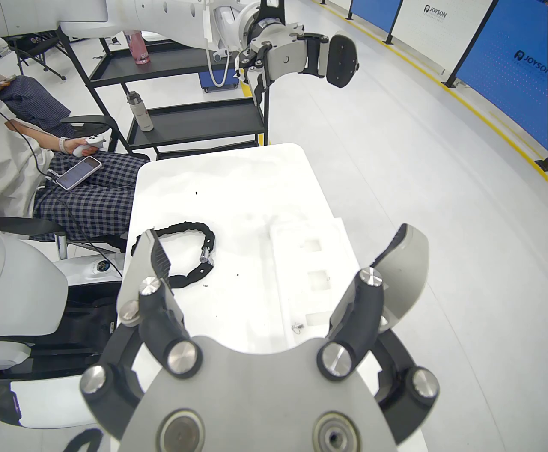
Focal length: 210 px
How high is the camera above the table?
52.8 centimetres

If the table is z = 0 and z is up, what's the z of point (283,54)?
41.0 centimetres

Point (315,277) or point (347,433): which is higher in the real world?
Point (347,433)

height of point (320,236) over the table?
2.9 centimetres

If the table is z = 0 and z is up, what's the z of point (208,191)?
0.0 centimetres

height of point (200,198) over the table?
0.0 centimetres

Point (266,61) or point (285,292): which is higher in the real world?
Point (266,61)

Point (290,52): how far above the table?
41.1 centimetres

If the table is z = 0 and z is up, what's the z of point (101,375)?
44.6 centimetres

